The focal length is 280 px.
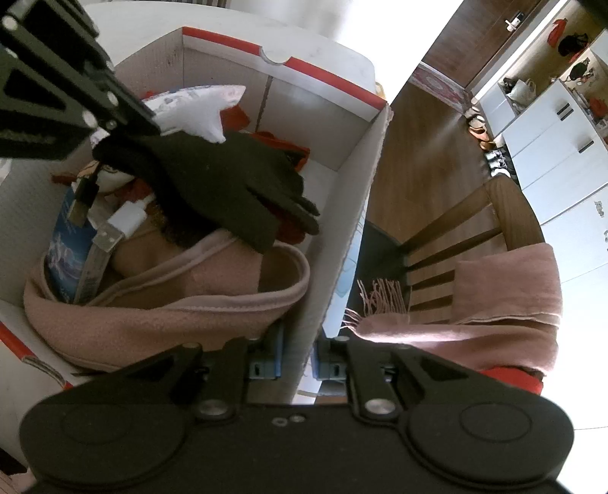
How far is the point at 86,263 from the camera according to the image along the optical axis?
0.123 m

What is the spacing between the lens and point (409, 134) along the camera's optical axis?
1587mm

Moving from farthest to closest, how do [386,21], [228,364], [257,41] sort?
[386,21] > [257,41] > [228,364]

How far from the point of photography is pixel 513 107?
1889 mm

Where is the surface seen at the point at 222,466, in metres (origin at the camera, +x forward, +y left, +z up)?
(0.034, 0.014, -0.037)

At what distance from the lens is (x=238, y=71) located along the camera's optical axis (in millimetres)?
211

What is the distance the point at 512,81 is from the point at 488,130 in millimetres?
633

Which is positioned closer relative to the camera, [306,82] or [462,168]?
[306,82]

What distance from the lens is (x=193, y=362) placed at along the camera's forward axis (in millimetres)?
71

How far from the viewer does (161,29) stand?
0.893 feet

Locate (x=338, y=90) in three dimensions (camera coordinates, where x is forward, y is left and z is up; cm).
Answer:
(19.3, -2.4, 11.7)

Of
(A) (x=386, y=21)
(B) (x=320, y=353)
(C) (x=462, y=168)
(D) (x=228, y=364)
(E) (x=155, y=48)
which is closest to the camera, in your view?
(D) (x=228, y=364)

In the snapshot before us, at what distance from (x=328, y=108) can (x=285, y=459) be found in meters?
0.227

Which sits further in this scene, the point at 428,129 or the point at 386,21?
the point at 428,129

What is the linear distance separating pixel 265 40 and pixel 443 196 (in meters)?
1.425

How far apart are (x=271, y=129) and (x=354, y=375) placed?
9.28 inches

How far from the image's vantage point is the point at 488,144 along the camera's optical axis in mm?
1893

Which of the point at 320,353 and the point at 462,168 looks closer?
the point at 320,353

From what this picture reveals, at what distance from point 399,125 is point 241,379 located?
1.804 m

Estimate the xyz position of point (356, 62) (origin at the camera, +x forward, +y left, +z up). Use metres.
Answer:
(0.373, -0.078, 0.281)

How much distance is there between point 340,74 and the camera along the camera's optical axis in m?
0.342

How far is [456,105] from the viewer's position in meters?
2.023

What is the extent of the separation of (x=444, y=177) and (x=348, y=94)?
1.607 metres
